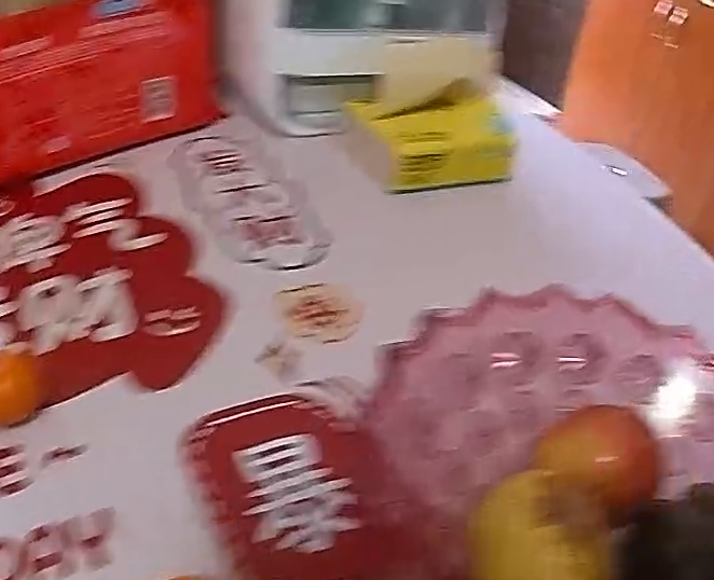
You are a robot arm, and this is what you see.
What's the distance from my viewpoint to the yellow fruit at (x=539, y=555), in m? 0.243m.
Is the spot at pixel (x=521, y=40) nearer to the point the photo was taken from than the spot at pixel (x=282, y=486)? No.
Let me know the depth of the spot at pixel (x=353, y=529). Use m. 0.312m.
